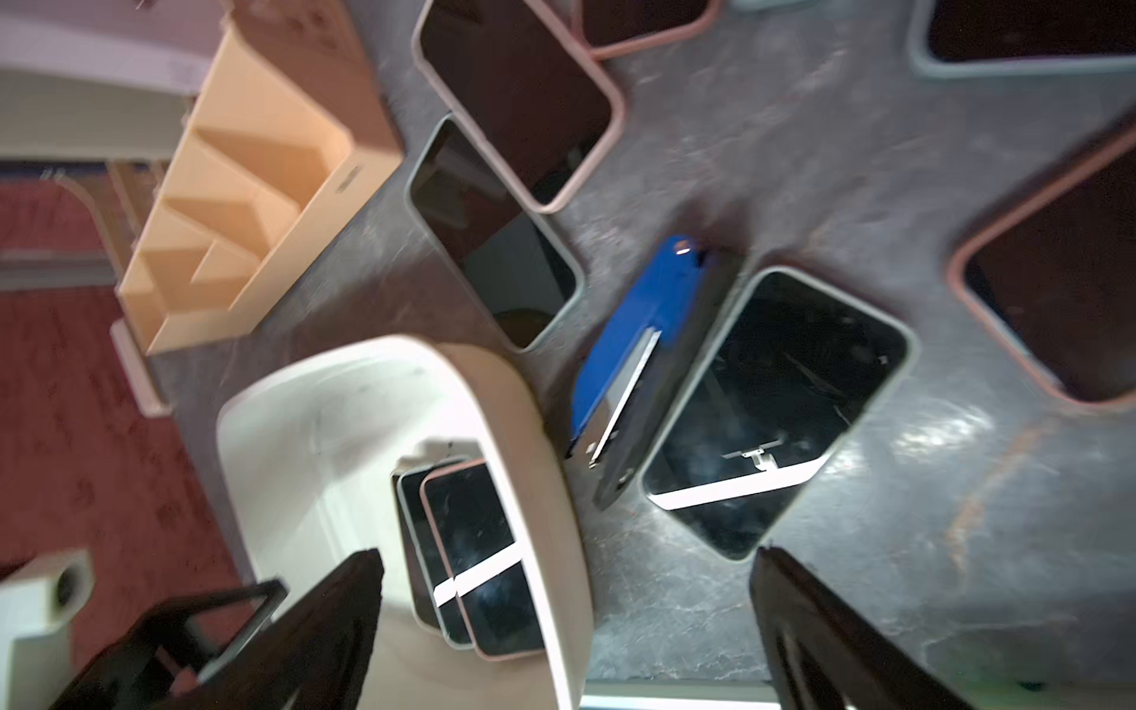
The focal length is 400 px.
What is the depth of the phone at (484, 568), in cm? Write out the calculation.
Actual span ≈ 15.1 cm
Endpoints: (448, 467), (516, 656)
Span in pixels = √((516 − 448)² + (656 − 467)²) = 201 px
Distance from the camera = focal length × actual span ÷ span in pixels = 400 × 15.1 ÷ 201 = 30.0 cm
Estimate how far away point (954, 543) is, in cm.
18.8
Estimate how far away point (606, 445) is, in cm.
24.2
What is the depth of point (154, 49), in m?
0.228
